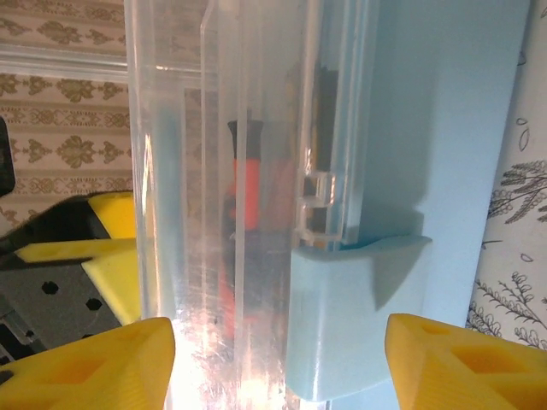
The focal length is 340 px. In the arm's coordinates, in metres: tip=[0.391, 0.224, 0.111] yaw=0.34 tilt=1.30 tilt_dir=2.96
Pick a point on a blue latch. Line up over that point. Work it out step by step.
Blue latch: at (355, 315)
Spot straight below the gripper: (317, 327)
Gap right in the picture ≈ 0.001 m
Gap up in the picture ≈ 0.003 m
Picture right, in the arm's axes = (cos(yaw), sin(yaw)) = (cos(0.34), sin(0.34)) = (0.943, 0.333)
Picture up, in the arm's axes = (-sin(yaw), cos(yaw)) = (-0.333, 0.943)
Move = gap right × picture right + gap up × picture up = 0.001 × (0.943, 0.333) + 0.003 × (-0.333, 0.943) = (0.000, 0.003) m
Goal = tip + move = (0.391, 0.224) + (0.000, 0.003) = (0.391, 0.227) m
Length of the move = √(0.000² + 0.003²) = 0.003 m
Lined up before moving (within 0.02 m)? 0.003 < 0.02, so yes
